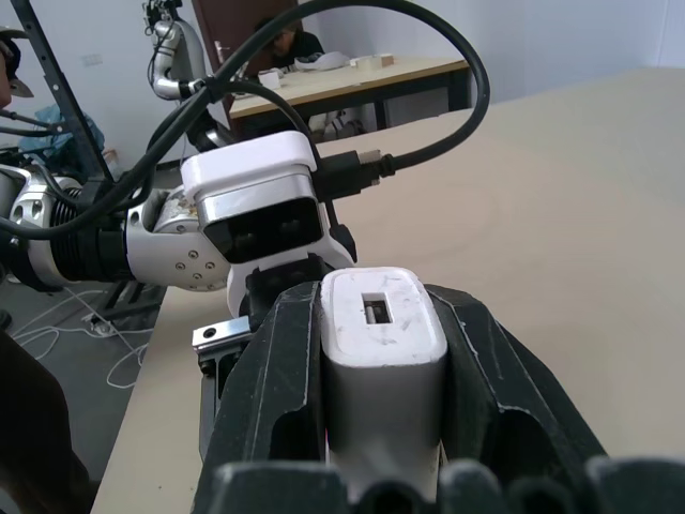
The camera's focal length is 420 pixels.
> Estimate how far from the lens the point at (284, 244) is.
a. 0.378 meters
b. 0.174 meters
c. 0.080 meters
b.
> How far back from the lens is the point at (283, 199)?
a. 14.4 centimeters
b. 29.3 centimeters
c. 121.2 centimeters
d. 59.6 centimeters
a.
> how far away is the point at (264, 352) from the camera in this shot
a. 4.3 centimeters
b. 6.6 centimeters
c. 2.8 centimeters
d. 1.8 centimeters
b.
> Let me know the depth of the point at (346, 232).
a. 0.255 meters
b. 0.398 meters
a.
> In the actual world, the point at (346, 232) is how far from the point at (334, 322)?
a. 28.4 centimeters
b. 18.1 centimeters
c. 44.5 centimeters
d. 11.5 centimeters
b.
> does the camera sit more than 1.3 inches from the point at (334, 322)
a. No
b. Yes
b.
